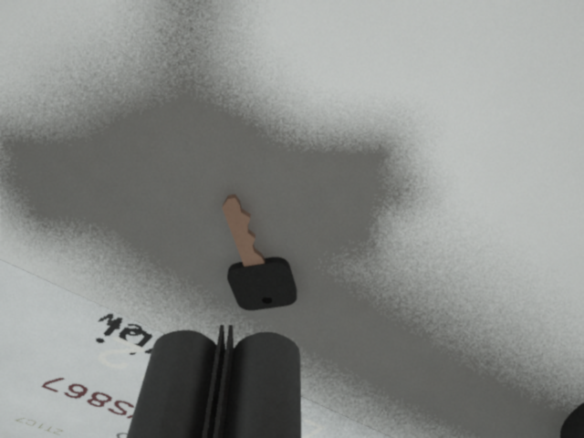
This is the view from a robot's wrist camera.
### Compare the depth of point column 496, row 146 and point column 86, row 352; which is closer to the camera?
point column 496, row 146

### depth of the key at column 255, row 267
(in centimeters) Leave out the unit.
17

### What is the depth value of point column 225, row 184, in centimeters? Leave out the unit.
15

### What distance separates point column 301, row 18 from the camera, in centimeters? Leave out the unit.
12

